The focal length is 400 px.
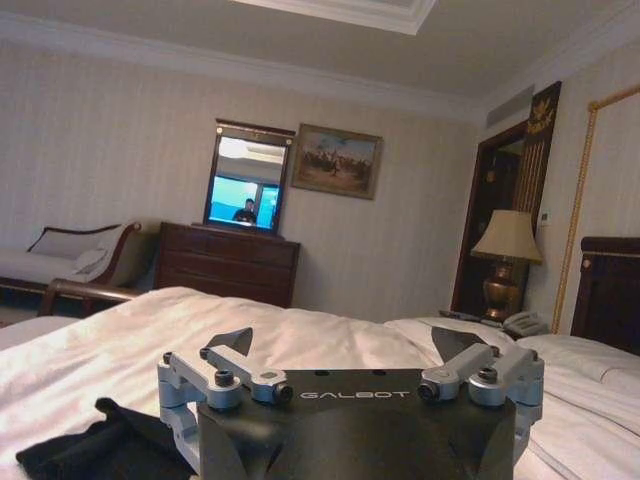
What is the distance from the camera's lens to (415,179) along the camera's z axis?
3799 mm

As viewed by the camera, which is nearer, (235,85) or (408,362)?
(408,362)

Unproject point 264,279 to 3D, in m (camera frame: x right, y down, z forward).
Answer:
(-0.469, 0.289, 3.256)

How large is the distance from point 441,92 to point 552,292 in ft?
7.27

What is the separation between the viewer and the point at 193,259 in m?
3.23

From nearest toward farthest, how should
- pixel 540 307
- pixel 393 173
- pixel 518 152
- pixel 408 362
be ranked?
pixel 408 362, pixel 540 307, pixel 518 152, pixel 393 173

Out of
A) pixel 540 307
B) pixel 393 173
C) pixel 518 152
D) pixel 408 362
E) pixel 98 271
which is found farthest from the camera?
pixel 393 173

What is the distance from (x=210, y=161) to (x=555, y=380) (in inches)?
131.41

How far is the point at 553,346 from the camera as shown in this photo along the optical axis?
1.70m

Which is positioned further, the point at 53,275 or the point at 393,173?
the point at 393,173

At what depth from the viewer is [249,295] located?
3250mm

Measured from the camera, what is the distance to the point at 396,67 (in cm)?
335.7

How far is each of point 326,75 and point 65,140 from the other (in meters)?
2.48

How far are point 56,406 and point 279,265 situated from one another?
2590 mm

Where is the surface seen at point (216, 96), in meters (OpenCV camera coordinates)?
(-0.977, -1.378, 3.662)

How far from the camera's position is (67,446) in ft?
1.74

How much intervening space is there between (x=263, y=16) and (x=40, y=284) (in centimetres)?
262.8

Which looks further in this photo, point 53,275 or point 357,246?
point 357,246

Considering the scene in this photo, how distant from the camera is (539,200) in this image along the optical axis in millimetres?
2661

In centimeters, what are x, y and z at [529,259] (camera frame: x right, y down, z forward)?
(127.9, 9.3, 241.3)

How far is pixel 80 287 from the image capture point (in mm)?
1781

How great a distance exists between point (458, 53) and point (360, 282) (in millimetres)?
2101

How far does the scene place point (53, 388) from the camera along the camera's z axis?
73.2 cm
